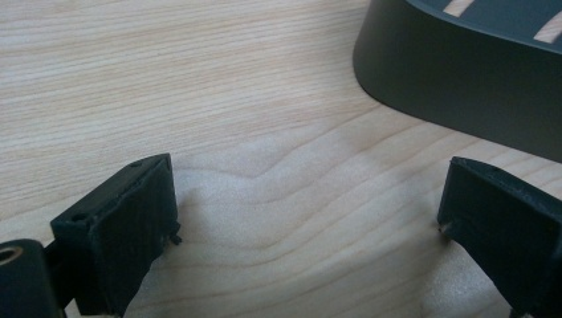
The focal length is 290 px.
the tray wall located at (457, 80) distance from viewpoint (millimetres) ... 94
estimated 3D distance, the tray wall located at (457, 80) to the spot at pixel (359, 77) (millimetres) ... 36
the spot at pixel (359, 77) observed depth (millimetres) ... 119
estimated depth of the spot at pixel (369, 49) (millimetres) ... 107
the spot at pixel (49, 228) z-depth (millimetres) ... 97
